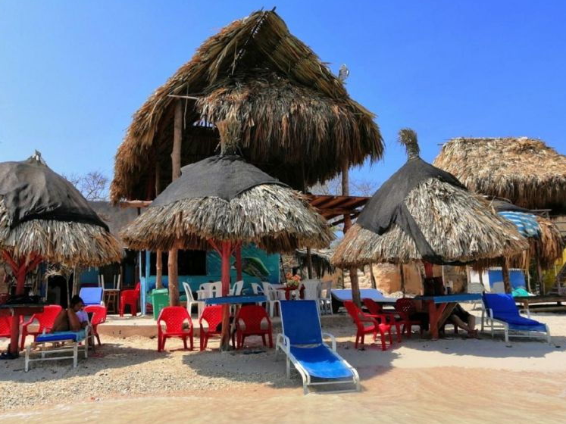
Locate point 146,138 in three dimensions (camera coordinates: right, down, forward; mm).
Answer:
(-3162, -1695, 10386)

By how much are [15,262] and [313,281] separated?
5817 millimetres

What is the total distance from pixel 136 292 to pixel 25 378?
6.38 meters

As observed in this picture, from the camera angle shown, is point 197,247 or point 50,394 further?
point 197,247

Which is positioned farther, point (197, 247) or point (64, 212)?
point (197, 247)

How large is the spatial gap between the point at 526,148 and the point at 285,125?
41.7ft

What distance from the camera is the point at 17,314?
21.4 feet

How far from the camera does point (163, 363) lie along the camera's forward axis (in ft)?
21.1

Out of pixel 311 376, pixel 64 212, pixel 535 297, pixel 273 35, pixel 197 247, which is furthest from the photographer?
pixel 535 297

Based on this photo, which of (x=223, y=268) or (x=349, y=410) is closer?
(x=349, y=410)

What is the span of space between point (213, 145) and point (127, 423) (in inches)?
397

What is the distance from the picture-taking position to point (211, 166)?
7141mm

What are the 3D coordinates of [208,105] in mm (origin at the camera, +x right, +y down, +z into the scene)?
(-1627, -2329, 9852)

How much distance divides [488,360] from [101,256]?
19.5ft

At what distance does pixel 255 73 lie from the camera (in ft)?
37.2

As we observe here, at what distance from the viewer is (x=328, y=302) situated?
1135cm

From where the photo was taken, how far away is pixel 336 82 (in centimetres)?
1115

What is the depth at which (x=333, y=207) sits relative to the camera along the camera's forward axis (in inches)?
430

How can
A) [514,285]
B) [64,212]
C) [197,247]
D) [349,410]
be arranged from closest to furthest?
1. [349,410]
2. [64,212]
3. [197,247]
4. [514,285]

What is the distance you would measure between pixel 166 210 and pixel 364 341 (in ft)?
13.2

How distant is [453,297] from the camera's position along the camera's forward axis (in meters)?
7.81

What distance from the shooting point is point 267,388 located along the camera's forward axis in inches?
206

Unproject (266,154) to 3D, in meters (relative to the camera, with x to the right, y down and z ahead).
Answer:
(-0.42, -1.43, 11.27)
